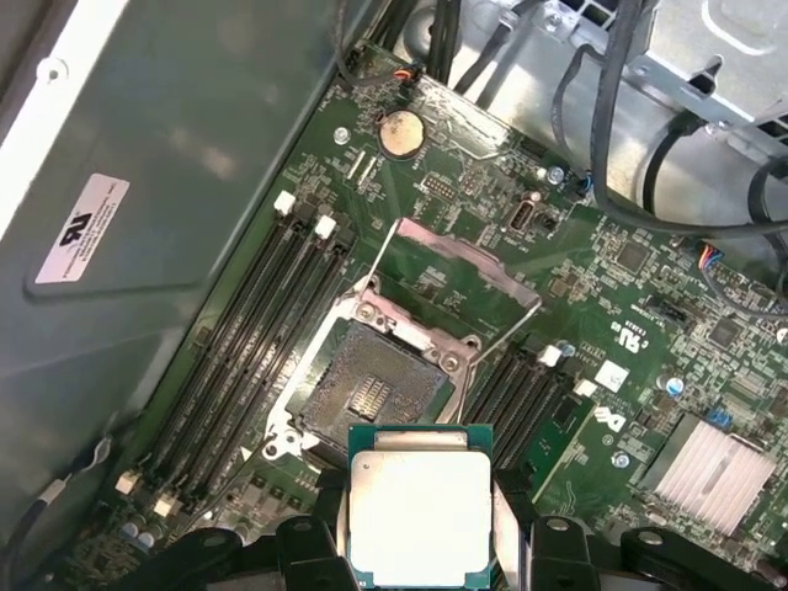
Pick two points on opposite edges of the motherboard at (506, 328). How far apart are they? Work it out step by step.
Actual size ≈ 28.5 cm
Edges: (190, 333), (778, 324)
Size in pixels = √((778 - 190)² + (333 - 324)²) = 588 px
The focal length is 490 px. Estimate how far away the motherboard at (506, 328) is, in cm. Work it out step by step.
Depth = focal length × actual size / size in pixels = 490 × 28.5 / 588 = 23.8 cm
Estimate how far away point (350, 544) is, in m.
0.144
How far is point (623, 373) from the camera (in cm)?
23.5
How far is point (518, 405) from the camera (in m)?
0.235
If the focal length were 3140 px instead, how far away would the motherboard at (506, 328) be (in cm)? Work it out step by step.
Depth = focal length × actual size / size in pixels = 3140 × 28.5 / 588 = 152.2 cm
